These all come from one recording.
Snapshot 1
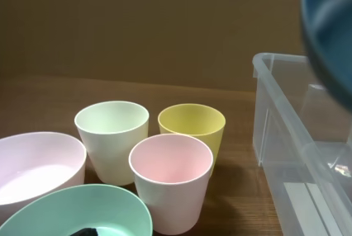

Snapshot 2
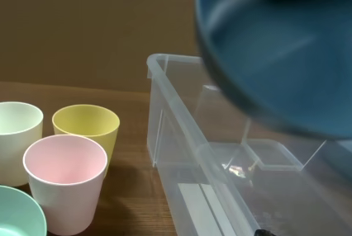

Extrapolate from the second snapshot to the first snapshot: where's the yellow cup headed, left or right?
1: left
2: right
2
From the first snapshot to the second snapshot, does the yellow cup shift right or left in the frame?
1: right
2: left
2
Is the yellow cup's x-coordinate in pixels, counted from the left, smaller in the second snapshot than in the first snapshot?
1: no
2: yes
2
